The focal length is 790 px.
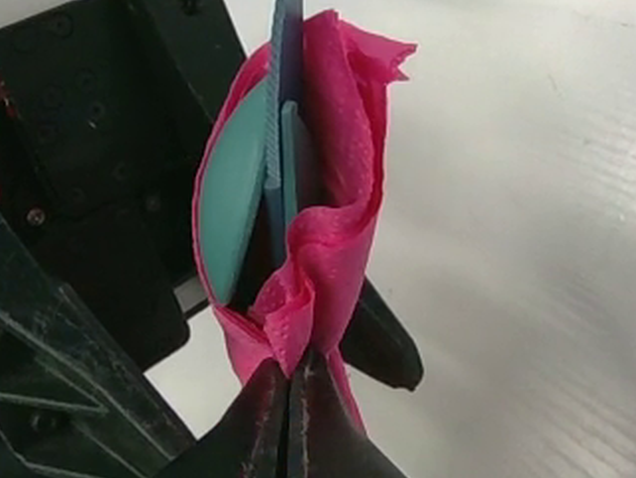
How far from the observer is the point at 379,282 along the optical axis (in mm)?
356

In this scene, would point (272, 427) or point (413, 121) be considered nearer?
point (272, 427)

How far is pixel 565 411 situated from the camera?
27.0 cm

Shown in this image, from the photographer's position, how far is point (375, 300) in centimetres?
18.2

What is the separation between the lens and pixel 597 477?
25.6cm

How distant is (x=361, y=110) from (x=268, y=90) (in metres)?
0.016

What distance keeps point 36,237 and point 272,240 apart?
85 mm

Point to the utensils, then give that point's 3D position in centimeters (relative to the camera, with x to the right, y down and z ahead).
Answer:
(244, 185), at (-1.3, -0.9, 13.5)

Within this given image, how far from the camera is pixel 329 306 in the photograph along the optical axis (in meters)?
0.138

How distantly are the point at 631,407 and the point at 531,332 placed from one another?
0.047m

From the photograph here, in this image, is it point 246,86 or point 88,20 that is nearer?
point 246,86

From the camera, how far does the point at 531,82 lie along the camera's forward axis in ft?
1.019

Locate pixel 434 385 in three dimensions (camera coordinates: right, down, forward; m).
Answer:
(0.048, 0.060, 0.318)

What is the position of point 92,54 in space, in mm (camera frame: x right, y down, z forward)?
(-56, -45, 195)

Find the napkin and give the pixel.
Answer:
(329, 235)

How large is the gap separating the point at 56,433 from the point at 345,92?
0.391ft

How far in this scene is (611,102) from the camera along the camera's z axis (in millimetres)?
281

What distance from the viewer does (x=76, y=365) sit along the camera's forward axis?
6.45 inches

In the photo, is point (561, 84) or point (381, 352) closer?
point (381, 352)
